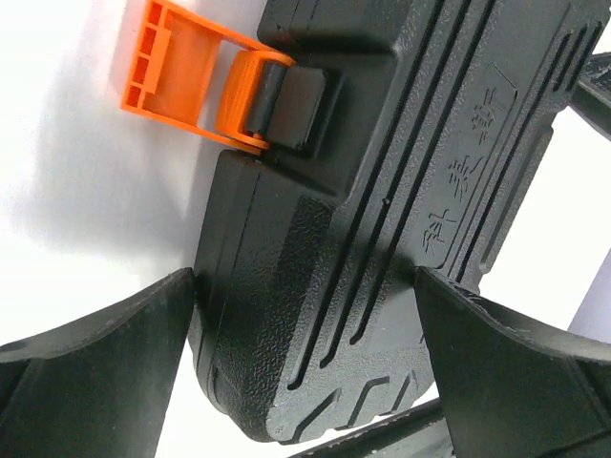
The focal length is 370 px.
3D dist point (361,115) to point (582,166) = 17 inches
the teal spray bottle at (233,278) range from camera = No teal spray bottle visible
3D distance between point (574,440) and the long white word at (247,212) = Not in frame
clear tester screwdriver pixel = Not in frame
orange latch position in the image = (182,72)
